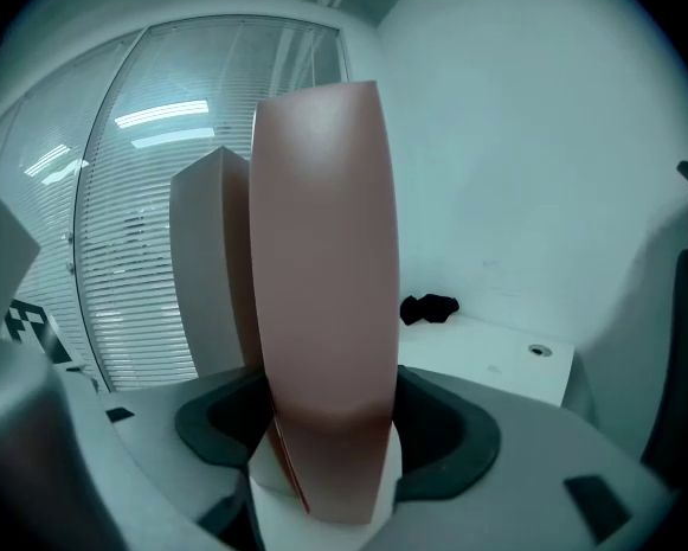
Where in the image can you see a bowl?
Not in the image
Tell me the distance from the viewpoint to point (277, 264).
6.0 centimetres
